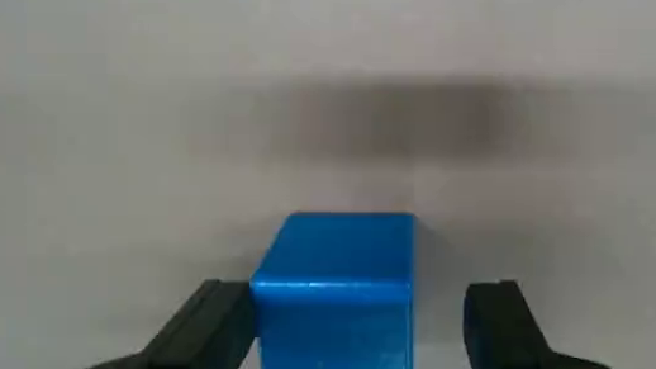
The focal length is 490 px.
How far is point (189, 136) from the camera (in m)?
0.184
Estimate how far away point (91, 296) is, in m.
0.206
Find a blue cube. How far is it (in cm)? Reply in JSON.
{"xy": [333, 280], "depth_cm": 14.7}
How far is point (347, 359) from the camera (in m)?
0.152
